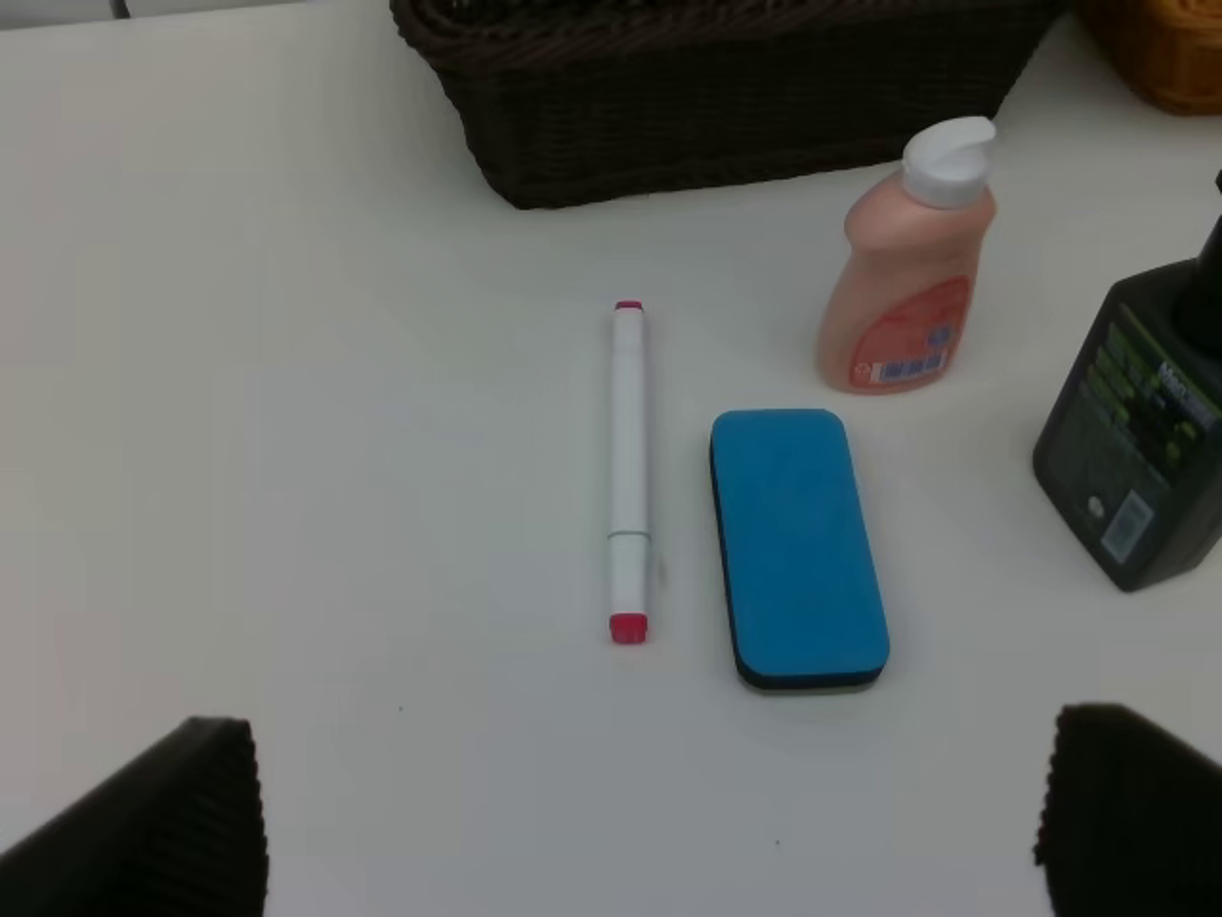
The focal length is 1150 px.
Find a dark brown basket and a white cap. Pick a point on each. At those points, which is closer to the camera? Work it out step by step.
Dark brown basket: at (604, 100), depth: about 48.2 cm
White cap: at (948, 163), depth: about 39.6 cm
Comparison: 39.6 < 48.2
Closer: white cap
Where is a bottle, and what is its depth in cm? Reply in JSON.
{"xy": [898, 310], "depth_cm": 44.1}
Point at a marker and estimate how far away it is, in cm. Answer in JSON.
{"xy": [631, 482], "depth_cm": 44.5}
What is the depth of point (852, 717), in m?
0.392
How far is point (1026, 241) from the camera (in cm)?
53.7
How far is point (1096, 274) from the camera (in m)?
0.524
